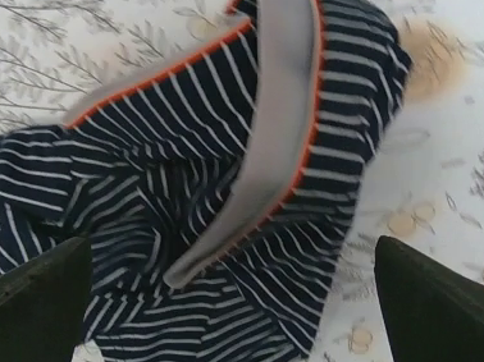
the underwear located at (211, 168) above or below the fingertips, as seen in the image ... above
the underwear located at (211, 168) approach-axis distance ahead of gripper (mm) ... 48
